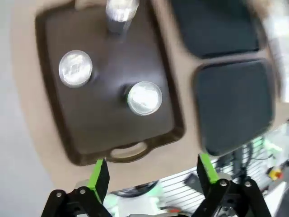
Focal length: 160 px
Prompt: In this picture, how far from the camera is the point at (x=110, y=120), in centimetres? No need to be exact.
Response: about 37 centimetres

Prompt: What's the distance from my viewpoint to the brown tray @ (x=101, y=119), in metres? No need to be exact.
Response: about 0.36 metres

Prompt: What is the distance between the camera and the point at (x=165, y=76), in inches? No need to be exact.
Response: about 15 inches

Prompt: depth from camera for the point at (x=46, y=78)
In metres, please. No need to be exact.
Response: about 0.31 metres

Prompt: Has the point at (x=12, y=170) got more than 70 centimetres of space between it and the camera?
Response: nope

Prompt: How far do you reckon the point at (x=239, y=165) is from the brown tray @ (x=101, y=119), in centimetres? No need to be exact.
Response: about 67 centimetres

